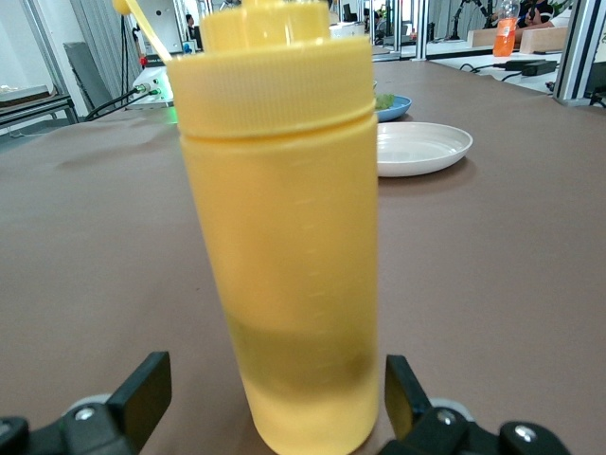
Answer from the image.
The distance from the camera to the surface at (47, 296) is 291 millimeters.
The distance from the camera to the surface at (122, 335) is 242 millimeters.
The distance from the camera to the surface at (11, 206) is 485 millimeters.
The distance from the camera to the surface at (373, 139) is 110 millimeters.
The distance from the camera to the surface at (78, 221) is 419 millimeters.
